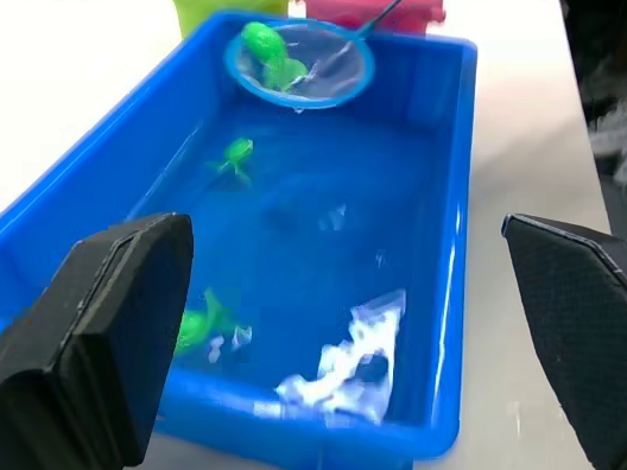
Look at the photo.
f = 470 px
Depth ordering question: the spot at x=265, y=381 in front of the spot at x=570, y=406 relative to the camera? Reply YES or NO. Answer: NO.
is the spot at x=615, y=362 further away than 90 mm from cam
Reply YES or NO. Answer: NO.
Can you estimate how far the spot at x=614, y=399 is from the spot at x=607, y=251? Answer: 22 mm.
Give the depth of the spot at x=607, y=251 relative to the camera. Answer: 70 mm.
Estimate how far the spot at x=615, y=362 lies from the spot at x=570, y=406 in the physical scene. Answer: 16 mm.
